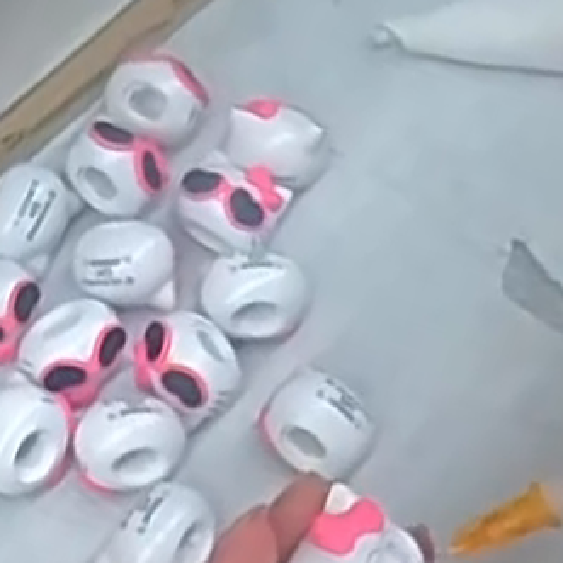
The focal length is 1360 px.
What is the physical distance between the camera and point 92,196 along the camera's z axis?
0.339 m

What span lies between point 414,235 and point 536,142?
4.4 cm

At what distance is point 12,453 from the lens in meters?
0.306

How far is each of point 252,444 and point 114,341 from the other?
1.64 inches

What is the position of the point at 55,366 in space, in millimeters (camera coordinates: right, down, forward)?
(-52, 20, 313)

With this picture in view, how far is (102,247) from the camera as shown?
0.326 meters

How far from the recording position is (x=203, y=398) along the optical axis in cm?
31.4

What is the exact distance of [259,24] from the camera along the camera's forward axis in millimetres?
370

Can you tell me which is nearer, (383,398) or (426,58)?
(383,398)

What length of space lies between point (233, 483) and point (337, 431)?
0.031 metres

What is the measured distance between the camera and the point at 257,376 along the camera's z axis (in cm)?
33.4

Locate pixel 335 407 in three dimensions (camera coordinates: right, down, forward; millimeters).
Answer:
(12, 29, 313)

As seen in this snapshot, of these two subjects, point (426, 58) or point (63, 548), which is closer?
point (63, 548)

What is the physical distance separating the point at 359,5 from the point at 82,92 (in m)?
0.080

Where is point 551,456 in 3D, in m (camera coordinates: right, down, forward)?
(0.064, 0.042, 0.330)

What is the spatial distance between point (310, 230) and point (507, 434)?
7.0 cm

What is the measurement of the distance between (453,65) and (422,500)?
11.8 cm

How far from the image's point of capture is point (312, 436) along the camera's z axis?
31.3cm

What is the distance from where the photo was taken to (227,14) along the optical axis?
369mm

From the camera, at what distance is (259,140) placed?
34.0 cm
